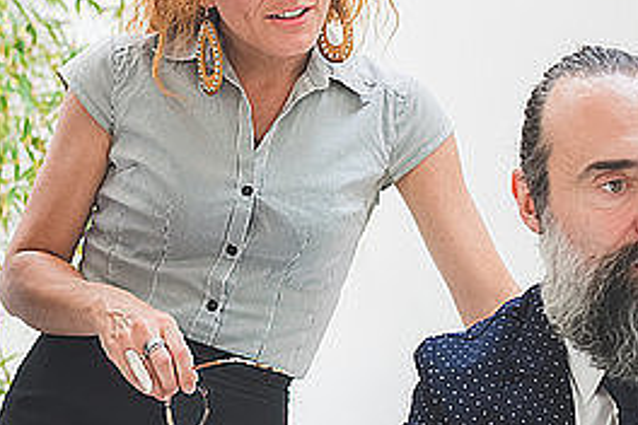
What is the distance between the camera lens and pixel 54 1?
3551 mm

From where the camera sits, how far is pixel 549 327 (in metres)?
2.07

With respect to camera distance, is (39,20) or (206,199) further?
(39,20)

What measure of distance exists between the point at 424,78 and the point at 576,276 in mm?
2351

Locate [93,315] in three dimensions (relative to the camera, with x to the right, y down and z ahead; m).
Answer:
(-0.30, 0.14, 2.25)

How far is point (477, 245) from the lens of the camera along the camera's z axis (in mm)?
2574

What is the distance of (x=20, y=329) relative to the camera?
391 cm

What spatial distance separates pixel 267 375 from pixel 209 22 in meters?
0.53

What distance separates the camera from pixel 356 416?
422cm

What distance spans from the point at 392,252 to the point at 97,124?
1.88 m

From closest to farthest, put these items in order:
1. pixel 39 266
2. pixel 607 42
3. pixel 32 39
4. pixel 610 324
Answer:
pixel 610 324 → pixel 39 266 → pixel 32 39 → pixel 607 42

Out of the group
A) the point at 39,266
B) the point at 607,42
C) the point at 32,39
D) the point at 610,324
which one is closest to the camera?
the point at 610,324

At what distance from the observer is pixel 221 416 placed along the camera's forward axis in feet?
8.09

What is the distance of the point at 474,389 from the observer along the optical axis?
2.03 metres

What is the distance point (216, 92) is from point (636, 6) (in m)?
2.19

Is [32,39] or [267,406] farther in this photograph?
[32,39]

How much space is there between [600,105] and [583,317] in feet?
0.95

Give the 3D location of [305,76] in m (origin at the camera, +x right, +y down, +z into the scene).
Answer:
(-0.02, -0.20, 2.50)

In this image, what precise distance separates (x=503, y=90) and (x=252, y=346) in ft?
6.60

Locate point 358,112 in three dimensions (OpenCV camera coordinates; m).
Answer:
(0.06, -0.15, 2.53)

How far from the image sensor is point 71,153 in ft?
8.17

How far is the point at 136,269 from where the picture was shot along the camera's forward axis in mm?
2489
